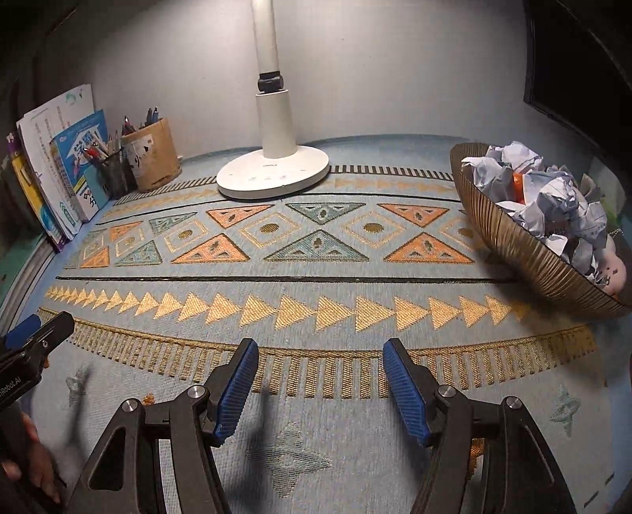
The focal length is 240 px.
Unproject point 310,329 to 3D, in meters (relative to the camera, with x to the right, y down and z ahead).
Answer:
(-0.005, 0.033, 0.157)

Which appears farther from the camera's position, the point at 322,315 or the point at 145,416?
the point at 322,315

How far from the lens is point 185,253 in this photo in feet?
0.71

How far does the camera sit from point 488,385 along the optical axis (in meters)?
0.12

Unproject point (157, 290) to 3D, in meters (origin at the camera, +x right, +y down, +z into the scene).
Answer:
(-0.148, 0.010, 0.188)

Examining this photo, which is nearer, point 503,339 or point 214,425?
point 214,425

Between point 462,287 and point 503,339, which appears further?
point 462,287

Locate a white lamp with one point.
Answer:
(271, 171)

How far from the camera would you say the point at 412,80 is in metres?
0.27

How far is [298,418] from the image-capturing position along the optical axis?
4.70 inches

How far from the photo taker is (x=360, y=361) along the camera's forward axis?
0.459 feet

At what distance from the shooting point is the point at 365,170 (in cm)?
31.1

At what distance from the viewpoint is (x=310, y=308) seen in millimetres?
169

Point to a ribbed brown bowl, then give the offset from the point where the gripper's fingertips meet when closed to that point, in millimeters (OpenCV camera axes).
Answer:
(513, 244), offset (130, -60, -4)

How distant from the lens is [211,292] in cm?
18.3

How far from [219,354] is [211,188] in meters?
0.26

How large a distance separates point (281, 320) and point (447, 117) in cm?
41.8

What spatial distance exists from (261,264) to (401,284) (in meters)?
0.11

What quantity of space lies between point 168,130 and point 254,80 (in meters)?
0.17
